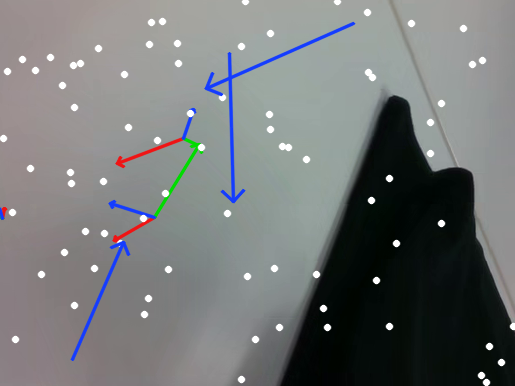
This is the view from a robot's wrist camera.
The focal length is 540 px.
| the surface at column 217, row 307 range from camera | 17.7 cm. |
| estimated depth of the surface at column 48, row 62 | 13.9 cm. |
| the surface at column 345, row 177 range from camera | 25.7 cm. |
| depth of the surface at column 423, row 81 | 34.9 cm. |
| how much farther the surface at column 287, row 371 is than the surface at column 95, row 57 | 5.2 cm. |
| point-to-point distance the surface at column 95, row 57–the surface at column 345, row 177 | 14.0 cm. |
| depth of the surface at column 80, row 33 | 14.8 cm. |
